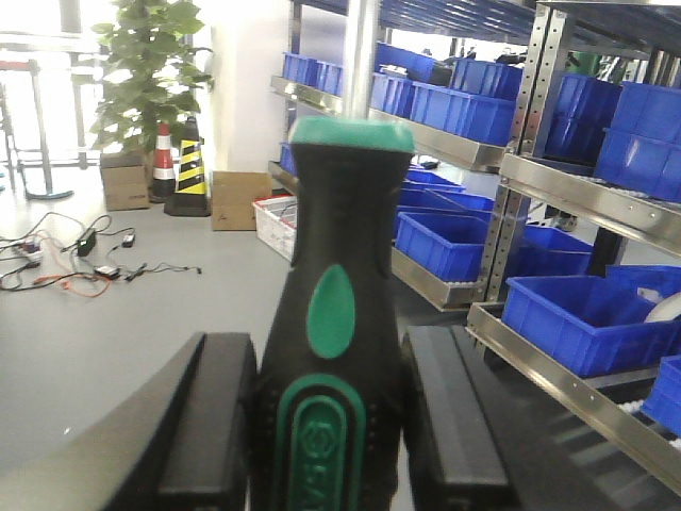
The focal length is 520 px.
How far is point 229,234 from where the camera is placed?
305.7cm

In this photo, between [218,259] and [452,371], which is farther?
[218,259]

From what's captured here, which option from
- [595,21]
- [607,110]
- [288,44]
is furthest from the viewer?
[288,44]

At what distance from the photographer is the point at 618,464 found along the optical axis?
1.654 meters

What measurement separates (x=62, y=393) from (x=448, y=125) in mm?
1566

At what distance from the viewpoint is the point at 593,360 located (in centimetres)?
146.3

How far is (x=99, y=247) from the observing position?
276.1 centimetres

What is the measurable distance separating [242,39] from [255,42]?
0.262 feet

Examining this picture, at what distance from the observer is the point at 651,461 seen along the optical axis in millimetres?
1279

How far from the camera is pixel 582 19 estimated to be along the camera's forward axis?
1.547m

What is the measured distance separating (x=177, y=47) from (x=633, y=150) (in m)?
2.668

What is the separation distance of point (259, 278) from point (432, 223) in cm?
89.7

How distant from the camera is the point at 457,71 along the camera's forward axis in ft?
7.808

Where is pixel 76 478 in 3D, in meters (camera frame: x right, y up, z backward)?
(-0.032, -0.030, -0.066)

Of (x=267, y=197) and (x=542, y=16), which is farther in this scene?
(x=267, y=197)

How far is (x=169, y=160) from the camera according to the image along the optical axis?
3.399 metres

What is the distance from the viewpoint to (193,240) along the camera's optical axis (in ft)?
9.670

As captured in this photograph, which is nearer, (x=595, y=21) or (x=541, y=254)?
(x=595, y=21)

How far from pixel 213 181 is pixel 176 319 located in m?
1.071

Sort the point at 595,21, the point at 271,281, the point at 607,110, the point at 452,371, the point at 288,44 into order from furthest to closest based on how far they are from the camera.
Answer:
the point at 288,44
the point at 271,281
the point at 607,110
the point at 595,21
the point at 452,371

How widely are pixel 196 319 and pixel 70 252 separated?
92.5 cm

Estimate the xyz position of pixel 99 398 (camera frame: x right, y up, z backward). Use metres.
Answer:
(-0.747, -0.537, -1.719)

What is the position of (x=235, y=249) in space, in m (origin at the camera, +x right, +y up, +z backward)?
(-0.515, -0.090, -2.877)
